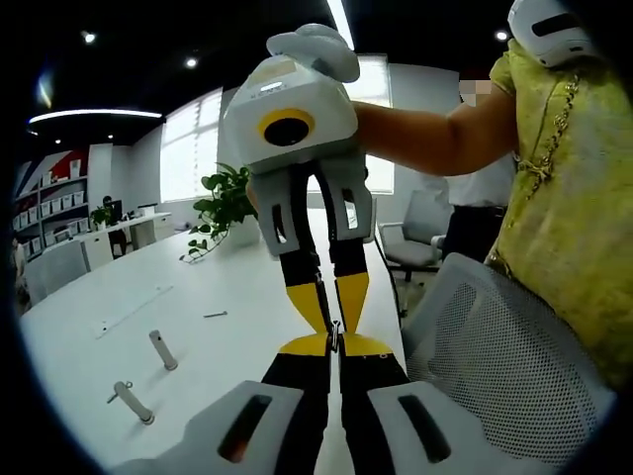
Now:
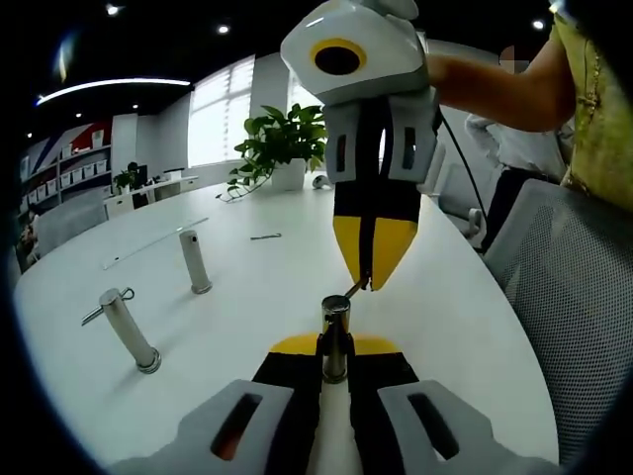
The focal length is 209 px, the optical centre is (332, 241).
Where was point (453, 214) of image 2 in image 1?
[417, 240]
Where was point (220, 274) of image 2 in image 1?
[185, 351]
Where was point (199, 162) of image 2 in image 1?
[171, 197]
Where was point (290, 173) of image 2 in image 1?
[246, 230]
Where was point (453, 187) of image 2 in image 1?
[416, 214]
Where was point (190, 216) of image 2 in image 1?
[159, 279]
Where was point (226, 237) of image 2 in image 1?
[187, 311]
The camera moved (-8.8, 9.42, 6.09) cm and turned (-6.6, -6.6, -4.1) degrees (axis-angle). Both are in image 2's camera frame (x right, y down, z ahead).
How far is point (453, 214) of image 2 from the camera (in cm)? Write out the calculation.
Same point in image 1: (417, 240)
Lens distortion: too large to triangulate
Depth ≈ 162.4 cm
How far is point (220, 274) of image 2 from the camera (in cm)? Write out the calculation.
Same point in image 1: (185, 351)
Lens distortion: too large to triangulate
Depth ≈ 22.2 cm
